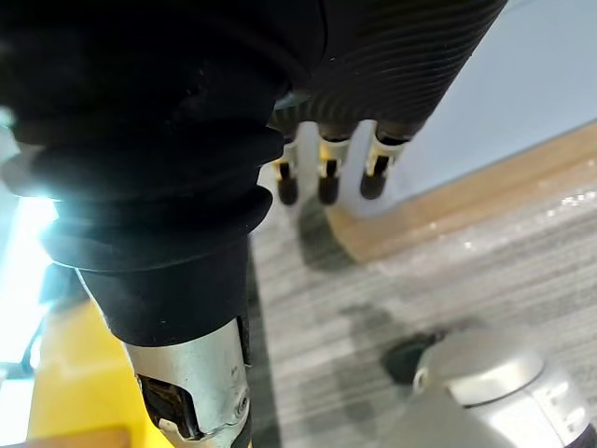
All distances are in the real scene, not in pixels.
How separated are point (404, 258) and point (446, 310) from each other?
4.58 inches

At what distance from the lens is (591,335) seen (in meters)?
0.41

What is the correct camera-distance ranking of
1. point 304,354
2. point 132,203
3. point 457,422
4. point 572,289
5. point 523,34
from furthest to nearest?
point 304,354 → point 572,289 → point 523,34 → point 457,422 → point 132,203

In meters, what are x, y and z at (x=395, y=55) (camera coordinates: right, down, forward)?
(0.028, -0.048, 0.075)

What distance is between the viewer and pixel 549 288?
1.471ft

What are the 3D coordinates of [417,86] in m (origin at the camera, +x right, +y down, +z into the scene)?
(0.040, -0.047, 0.088)

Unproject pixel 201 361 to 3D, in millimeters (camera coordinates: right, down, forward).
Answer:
(-21, 30, 67)

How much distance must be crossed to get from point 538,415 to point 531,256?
39.1 centimetres

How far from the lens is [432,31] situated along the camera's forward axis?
69mm

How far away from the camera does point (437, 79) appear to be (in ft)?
0.28

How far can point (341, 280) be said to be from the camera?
601 mm

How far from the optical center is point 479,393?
193mm

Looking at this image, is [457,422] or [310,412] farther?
[310,412]

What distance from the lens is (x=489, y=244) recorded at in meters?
0.50

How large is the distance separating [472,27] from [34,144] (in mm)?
97

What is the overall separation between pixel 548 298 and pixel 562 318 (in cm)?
3.5

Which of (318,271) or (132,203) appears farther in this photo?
(318,271)

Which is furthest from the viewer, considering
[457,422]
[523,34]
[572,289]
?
[572,289]

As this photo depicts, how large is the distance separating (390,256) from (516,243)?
0.21 meters

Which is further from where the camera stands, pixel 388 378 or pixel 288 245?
pixel 288 245

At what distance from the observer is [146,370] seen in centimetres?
6.4

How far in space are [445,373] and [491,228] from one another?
388 millimetres

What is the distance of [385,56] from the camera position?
76 mm
